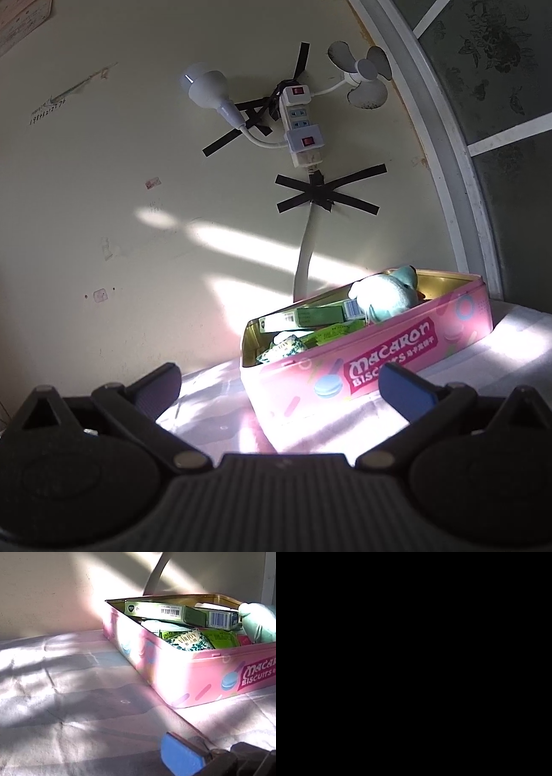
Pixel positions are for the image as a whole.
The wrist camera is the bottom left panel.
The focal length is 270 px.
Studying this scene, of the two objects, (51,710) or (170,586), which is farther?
(170,586)

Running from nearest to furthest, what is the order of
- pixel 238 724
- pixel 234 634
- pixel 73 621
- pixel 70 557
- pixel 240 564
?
pixel 238 724 < pixel 234 634 < pixel 70 557 < pixel 73 621 < pixel 240 564

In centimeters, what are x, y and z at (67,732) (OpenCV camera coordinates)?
(-7.1, 7.1, 26.8)

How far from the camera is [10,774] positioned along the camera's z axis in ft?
0.683

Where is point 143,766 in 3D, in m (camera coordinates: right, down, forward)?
(0.008, 0.092, 0.235)

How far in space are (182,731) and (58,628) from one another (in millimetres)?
370

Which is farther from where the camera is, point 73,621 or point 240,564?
point 240,564

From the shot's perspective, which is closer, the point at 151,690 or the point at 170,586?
the point at 151,690

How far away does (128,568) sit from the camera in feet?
1.773

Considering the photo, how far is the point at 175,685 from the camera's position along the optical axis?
30.9 cm

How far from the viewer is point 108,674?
384 mm

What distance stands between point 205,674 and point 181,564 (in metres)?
0.354

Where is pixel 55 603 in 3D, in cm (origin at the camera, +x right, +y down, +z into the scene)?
(-16.3, -12.3, 52.1)

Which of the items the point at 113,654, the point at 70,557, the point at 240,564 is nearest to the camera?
the point at 113,654

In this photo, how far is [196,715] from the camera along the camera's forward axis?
308 mm

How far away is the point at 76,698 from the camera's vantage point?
32.5 cm

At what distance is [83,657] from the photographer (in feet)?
1.430

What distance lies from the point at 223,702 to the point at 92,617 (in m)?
0.339

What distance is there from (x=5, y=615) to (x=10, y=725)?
0.307m

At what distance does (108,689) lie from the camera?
348 mm

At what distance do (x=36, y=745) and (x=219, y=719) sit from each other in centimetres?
20.3

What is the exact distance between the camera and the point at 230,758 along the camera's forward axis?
0.305ft

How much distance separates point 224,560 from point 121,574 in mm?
265
